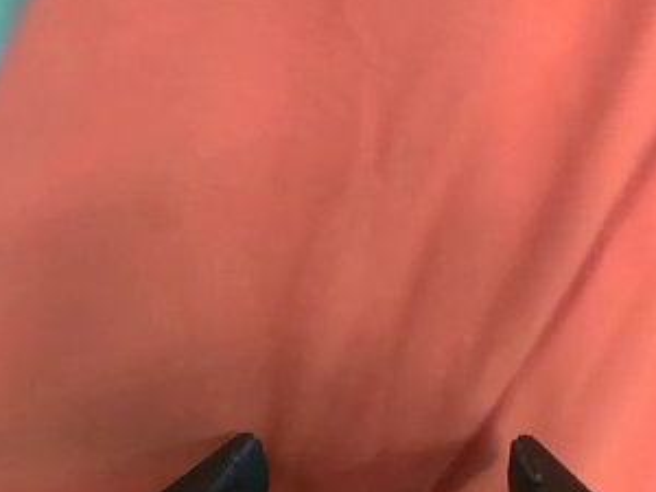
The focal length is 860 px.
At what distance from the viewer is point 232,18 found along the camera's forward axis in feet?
0.424

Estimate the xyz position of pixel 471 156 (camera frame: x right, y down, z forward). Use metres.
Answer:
(0.024, -0.014, 0.141)

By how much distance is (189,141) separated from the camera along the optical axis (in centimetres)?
13.0

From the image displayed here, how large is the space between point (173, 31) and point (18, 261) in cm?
3.9

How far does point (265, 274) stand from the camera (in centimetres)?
14.0

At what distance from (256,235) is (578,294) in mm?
58

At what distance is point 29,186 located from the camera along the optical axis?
125mm

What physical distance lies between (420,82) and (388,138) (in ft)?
0.033

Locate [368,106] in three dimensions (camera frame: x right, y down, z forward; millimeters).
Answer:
(7, -21, 136)

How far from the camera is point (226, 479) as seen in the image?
12.0cm

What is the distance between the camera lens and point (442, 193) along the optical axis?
0.142 meters

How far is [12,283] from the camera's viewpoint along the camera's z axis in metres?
0.127

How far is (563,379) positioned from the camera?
0.500ft

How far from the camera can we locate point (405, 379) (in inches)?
5.78

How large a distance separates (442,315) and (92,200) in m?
0.059

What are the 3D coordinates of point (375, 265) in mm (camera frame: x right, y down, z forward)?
(8, 3, 143)

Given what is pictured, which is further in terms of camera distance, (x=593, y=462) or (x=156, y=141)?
(x=593, y=462)

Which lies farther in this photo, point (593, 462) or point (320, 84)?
point (593, 462)

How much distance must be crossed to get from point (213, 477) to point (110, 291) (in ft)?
0.109

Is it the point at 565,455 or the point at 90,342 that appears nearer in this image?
the point at 90,342
